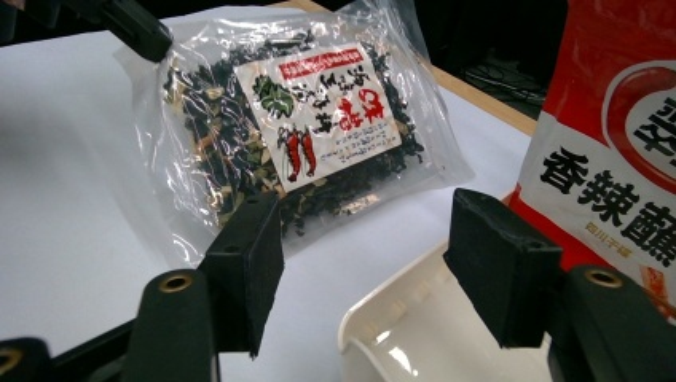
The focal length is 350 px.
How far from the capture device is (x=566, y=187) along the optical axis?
21.7 cm

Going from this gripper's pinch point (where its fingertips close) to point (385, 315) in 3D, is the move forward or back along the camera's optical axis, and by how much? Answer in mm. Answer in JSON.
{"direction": "forward", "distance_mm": 111}

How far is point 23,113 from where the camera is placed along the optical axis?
1.168ft

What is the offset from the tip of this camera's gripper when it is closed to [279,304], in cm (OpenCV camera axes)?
(-4.9, 7.1, 13.2)

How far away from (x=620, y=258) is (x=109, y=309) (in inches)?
12.67

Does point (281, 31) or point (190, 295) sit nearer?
point (190, 295)

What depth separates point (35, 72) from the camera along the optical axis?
15.95 inches

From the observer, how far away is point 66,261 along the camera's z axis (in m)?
0.252

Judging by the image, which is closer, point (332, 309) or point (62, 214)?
point (332, 309)

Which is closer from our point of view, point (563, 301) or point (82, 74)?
point (563, 301)

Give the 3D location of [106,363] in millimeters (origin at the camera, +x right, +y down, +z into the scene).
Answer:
(-41, 31, 61)

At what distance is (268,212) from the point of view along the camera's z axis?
0.089 metres

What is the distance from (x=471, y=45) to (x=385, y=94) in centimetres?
173.4

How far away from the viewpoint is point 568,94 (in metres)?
0.203

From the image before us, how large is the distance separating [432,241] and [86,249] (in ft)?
0.892

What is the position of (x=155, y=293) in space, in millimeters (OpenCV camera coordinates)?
(-33, 19, 63)

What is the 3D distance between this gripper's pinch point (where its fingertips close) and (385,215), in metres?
0.198

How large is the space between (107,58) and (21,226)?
26.9 cm

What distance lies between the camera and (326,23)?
0.961 ft

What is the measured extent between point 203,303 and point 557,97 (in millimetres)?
232

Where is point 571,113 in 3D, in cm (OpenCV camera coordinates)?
(13.9, -4.7, 20.4)

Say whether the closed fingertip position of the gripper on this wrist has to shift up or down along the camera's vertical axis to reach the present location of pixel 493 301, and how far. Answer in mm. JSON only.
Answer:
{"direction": "down", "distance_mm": 17}

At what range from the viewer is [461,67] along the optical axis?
1.847m

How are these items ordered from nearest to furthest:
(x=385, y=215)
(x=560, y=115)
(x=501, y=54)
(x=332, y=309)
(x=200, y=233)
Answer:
(x=560, y=115) < (x=332, y=309) < (x=200, y=233) < (x=385, y=215) < (x=501, y=54)

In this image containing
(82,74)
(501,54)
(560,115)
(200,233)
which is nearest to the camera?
(560,115)

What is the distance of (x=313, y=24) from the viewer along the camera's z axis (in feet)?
0.948

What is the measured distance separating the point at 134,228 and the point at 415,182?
24.4 centimetres
